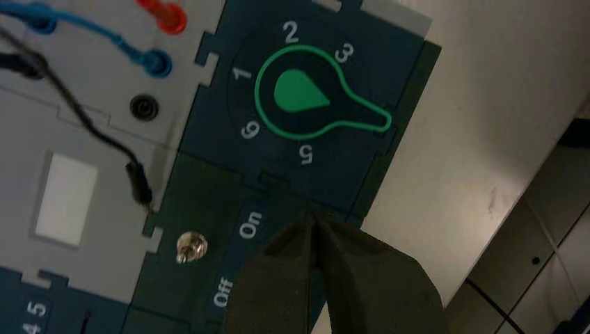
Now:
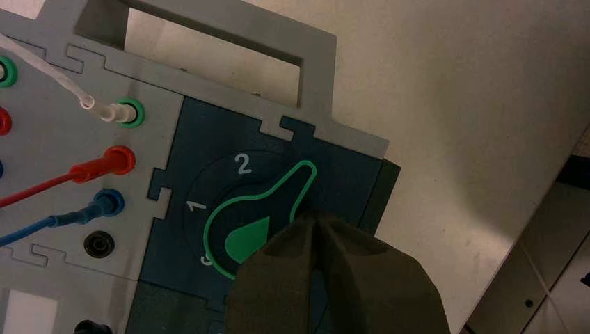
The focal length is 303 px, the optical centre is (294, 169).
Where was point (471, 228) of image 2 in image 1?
[490, 161]
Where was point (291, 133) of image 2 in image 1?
[339, 4]
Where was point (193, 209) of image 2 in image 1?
[238, 77]
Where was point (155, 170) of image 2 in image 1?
[205, 33]
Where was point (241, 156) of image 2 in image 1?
[290, 24]
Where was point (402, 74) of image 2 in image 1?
out of view
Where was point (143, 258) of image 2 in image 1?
[185, 127]
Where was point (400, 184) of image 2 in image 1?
[424, 110]
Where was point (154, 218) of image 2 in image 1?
[199, 85]
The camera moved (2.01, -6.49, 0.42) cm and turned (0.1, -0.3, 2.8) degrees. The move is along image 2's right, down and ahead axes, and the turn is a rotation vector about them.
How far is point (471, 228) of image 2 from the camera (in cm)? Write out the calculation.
In image 1: (490, 161)
Lens distortion: small
With the camera's turn undone = (490, 161) rotated by (-0.1, 0.3, -2.8) degrees = (492, 152)
Disparity in y = 152 - 228 = -76 px
Pixels from centre = 152 - 169 = -17 px
Depth = (focal length * move down - pixels from centre * move ahead) / disparity = (303 * (-6.49) - (-17) * 0.42) / (-76) = (-1966.47 - (-7.14)) / (-76) = -1959.33 / (-76) = 25.8 cm
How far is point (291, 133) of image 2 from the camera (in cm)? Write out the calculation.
In image 1: (339, 4)
Lens distortion: small
With the camera's turn undone = (339, 4) rotated by (-0.1, 0.3, -2.8) degrees = (332, 3)
Disparity in y = 3 - 133 = -130 px
Pixels from centre = 3 - 169 = -166 px
Depth = (focal length * move down - pixels from centre * move ahead) / disparity = (303 * (-6.49) - (-166) * 0.42) / (-130) = (-1966.47 - (-69.72)) / (-130) = -1896.75 / (-130) = 14.6 cm
